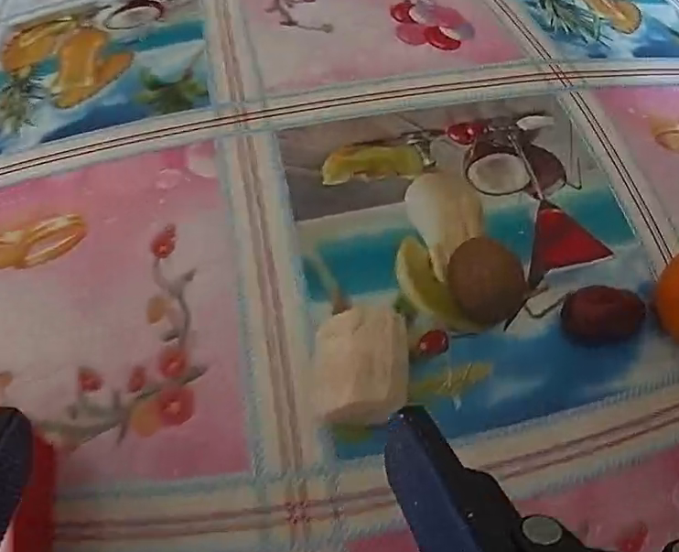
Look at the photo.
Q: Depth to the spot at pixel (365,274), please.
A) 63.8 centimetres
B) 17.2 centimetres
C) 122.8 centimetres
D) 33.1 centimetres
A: B)
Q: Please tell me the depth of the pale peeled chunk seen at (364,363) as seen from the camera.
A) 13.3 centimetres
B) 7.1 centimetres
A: A)
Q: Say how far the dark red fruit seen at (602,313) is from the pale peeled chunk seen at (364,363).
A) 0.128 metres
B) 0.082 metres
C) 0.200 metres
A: B)
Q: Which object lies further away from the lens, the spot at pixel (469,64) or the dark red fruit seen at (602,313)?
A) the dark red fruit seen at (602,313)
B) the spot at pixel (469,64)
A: B)
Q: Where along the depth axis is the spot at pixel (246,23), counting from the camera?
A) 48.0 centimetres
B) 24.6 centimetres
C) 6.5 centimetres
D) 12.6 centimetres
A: B)
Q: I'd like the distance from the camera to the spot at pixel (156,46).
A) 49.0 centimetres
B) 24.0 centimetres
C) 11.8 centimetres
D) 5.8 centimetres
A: B)
